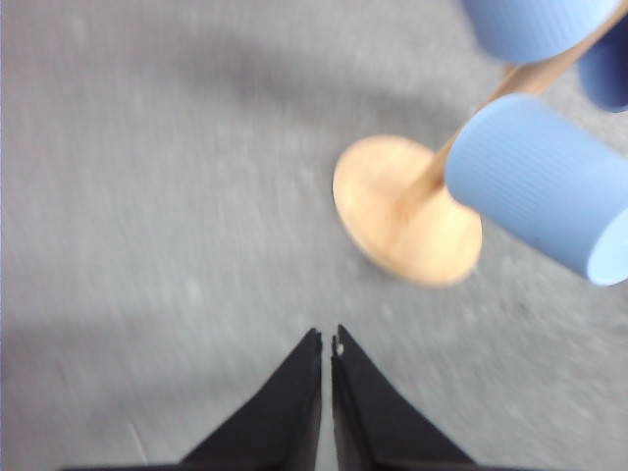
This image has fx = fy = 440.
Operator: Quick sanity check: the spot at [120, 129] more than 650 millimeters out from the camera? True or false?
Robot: False.
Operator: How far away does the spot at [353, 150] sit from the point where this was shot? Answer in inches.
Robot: Roughly 16.3 inches.
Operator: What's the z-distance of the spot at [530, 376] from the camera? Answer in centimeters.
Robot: Around 37.2 centimeters.
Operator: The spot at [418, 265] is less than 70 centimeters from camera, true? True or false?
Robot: True.
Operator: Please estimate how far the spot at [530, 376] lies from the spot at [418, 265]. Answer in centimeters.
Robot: Straight line: 13.0 centimeters.
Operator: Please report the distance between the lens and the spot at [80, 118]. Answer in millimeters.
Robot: 327 millimeters.
